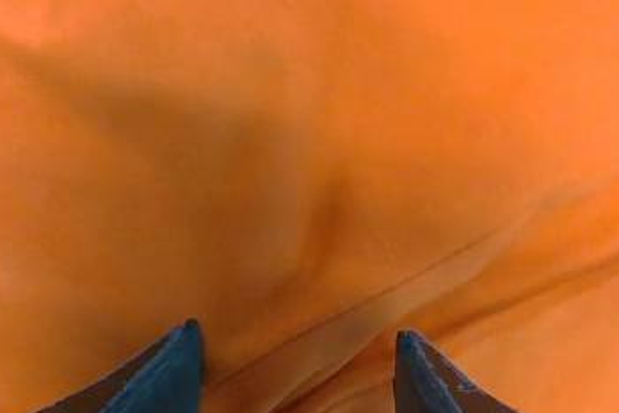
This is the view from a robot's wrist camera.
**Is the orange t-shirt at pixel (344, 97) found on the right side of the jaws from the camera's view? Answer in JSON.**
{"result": true}

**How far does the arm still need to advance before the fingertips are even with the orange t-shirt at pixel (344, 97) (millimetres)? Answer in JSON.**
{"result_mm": 44}

